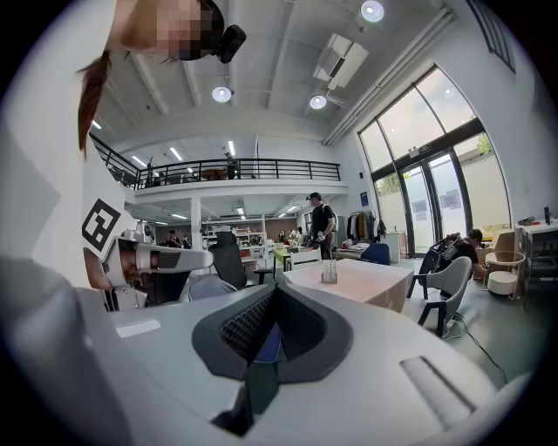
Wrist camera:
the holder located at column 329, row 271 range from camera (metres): 0.77
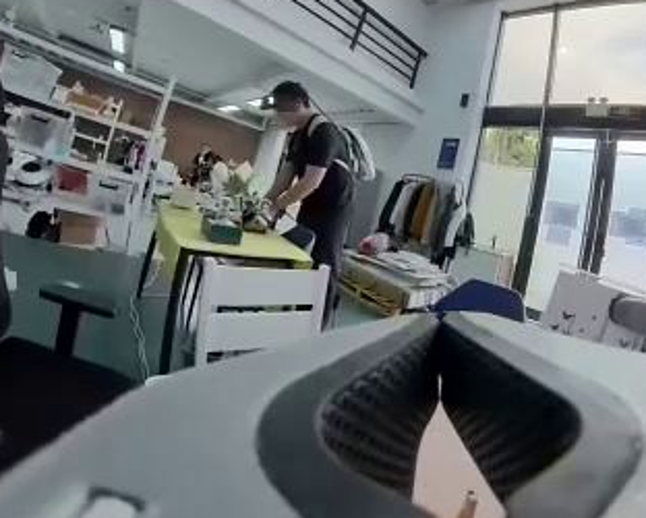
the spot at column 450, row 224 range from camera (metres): 3.42
